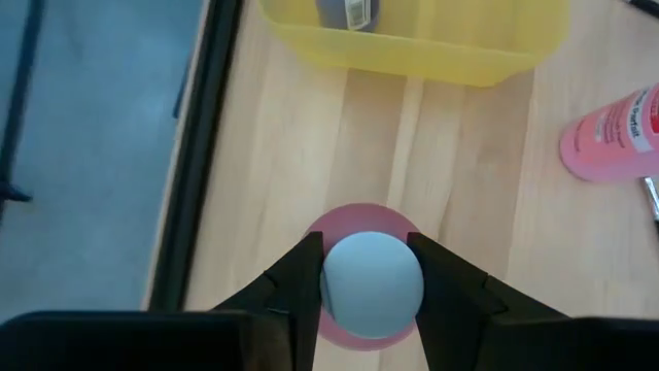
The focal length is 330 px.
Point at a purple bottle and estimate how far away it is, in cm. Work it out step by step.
Location: (353, 17)
Opposite edges: (320, 15), (377, 15)
Size in pixels = 377 - 320 = 57 px
Real size: about 4.2 cm
Depth = focal length * real size / size in pixels = 330 * 4.2 / 57 = 24.3 cm
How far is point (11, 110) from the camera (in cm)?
128.7
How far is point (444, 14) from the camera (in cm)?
26.3
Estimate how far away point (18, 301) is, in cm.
121.7
